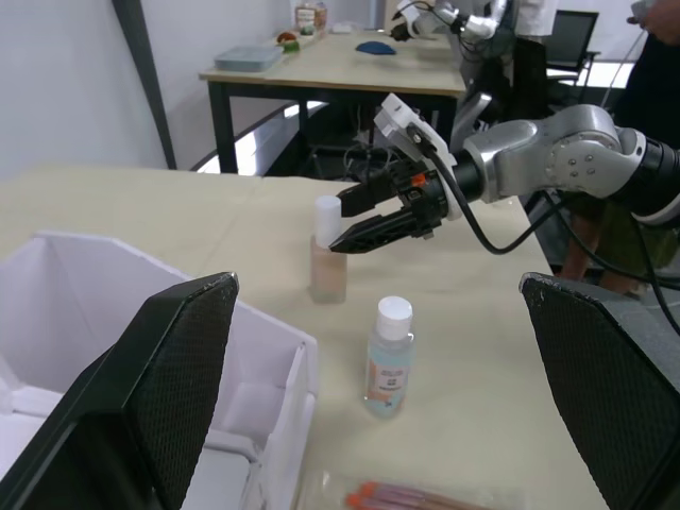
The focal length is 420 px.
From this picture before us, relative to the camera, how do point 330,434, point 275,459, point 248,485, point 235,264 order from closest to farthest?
point 248,485, point 275,459, point 330,434, point 235,264

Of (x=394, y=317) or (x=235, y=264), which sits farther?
(x=235, y=264)

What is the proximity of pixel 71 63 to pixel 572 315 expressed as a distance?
105.0cm

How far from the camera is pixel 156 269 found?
0.260 meters

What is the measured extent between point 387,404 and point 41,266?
24.6 cm

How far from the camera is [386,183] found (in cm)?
36.6

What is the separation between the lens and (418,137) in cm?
32.3

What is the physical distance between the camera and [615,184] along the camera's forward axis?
1.060 ft

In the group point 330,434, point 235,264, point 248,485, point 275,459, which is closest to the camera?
point 248,485

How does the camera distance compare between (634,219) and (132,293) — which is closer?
(132,293)

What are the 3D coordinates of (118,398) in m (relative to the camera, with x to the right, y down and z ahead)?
(-0.030, 0.020, 0.057)

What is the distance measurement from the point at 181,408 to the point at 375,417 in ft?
0.872

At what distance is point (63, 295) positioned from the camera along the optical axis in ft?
0.908

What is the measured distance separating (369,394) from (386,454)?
0.041 metres

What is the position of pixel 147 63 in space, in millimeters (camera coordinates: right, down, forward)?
(-479, -474, 1050)

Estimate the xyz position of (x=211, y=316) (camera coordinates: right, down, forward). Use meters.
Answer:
(-0.026, 0.013, 0.086)

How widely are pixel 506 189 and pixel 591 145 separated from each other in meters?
0.069

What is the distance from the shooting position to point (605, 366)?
0.232 feet

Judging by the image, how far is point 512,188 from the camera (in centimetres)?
35.1

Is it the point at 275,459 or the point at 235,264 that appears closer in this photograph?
the point at 275,459

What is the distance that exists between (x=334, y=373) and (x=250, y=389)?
71mm

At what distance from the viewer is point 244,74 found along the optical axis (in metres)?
1.126

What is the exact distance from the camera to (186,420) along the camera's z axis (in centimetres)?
7.2
